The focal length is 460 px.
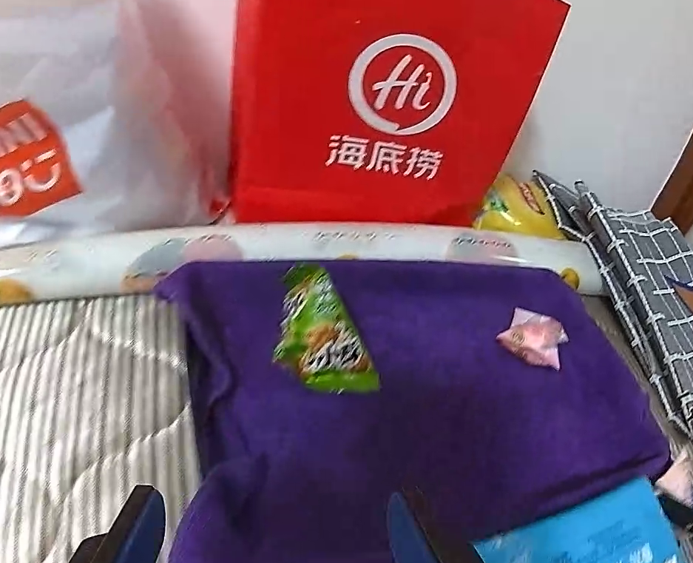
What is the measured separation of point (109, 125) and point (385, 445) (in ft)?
0.847

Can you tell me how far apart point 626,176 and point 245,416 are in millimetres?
650

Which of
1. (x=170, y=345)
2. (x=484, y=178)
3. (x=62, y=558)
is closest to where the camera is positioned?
(x=62, y=558)

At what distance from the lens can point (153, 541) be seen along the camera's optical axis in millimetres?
86

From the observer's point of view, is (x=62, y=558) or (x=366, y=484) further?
(x=366, y=484)

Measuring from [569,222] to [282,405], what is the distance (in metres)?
0.426

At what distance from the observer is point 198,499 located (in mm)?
168

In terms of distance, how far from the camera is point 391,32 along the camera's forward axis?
0.290 meters

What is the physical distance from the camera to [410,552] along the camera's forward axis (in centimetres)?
8.5

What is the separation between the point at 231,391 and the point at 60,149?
190mm

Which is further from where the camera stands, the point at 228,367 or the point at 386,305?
the point at 386,305

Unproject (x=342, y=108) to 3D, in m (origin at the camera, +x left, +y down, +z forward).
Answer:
(-0.001, -0.131, 0.327)

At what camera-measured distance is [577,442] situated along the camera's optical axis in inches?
11.44

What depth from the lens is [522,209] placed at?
0.474m

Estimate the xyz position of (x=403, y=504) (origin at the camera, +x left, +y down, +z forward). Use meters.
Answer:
(-0.014, 0.050, 0.095)

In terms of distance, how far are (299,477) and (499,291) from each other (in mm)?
241

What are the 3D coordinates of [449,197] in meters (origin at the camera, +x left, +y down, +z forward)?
(-0.093, -0.078, 0.399)

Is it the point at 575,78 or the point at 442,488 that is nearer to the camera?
the point at 442,488

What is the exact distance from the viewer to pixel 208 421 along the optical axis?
0.221 m

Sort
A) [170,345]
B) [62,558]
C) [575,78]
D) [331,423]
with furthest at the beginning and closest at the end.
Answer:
[575,78] → [170,345] → [331,423] → [62,558]

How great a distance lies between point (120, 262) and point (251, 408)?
13.4cm

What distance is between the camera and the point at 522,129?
1.653 ft

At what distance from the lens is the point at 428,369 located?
308 mm
